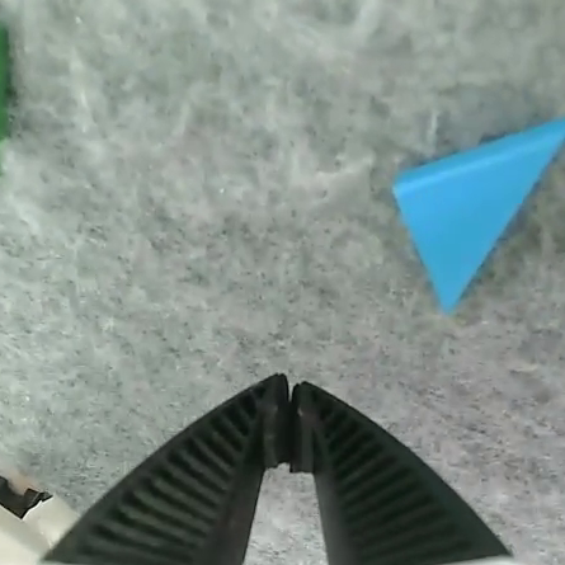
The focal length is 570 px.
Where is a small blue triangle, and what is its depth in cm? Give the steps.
Pixel: (478, 205)
Edges: (430, 162), (512, 218)
Span in pixels = √((512 − 430)² + (218 − 162)²) = 99 px
True span ≈ 2.1 cm
Distance = focal length × true span / span in pixels = 570 × 2.1 / 99 = 12.1 cm
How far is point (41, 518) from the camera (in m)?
0.24
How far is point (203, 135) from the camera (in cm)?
13.5
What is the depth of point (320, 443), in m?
0.11
